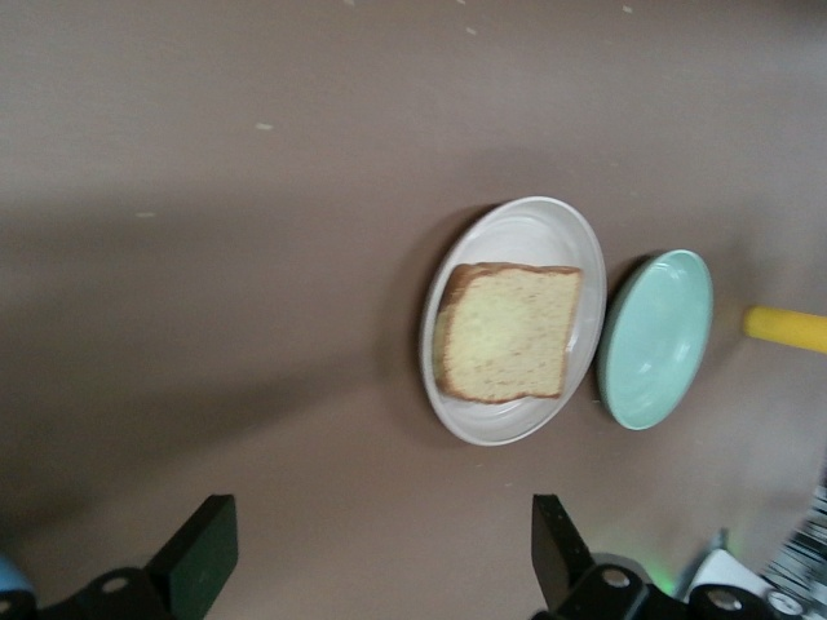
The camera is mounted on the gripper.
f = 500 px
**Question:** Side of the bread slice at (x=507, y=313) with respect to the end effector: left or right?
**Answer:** Right.

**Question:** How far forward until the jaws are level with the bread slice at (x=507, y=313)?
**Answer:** 8.2 inches.

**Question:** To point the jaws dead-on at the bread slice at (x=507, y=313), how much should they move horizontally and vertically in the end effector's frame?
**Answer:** Right 3.0 inches, up 1.8 inches.

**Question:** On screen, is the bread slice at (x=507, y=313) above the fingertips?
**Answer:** Yes.

